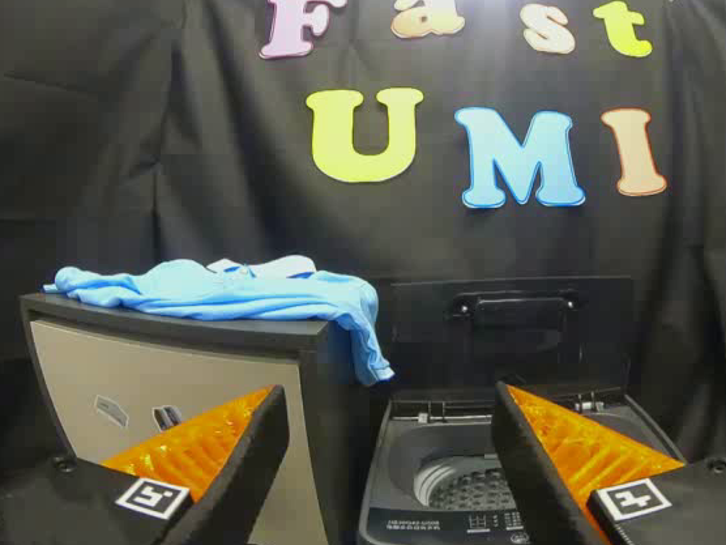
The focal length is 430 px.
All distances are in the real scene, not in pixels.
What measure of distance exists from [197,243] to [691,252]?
144.3 cm

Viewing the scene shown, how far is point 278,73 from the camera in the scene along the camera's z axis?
45.19 inches

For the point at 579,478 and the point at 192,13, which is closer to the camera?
the point at 579,478

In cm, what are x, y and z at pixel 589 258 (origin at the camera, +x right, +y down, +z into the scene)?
(60.6, -3.1, 103.7)

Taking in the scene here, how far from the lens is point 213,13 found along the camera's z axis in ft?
3.66

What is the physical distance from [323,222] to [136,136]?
61.8 cm

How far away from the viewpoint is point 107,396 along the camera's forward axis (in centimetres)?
41.9

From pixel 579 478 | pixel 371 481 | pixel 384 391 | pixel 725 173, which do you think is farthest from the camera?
pixel 725 173

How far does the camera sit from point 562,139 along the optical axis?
1.03 meters

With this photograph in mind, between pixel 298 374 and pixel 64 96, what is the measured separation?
0.99m

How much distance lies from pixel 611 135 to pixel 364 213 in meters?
0.76

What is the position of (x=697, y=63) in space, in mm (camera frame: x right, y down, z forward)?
(1073, -740, 891)

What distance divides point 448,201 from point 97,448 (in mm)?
1003

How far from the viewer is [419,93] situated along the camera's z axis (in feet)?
3.66

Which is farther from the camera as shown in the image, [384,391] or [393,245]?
[393,245]

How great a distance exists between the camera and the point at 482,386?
620 mm

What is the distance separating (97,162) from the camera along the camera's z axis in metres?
0.93

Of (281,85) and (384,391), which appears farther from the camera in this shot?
(281,85)

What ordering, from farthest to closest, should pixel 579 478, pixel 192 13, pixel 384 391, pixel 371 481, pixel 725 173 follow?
pixel 192 13
pixel 725 173
pixel 384 391
pixel 371 481
pixel 579 478

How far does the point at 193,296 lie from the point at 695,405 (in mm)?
1404

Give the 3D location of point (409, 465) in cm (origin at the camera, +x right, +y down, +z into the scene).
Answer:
(6.3, 34.4, 59.5)

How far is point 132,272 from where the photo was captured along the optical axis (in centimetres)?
107.8

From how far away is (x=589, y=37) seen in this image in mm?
1019
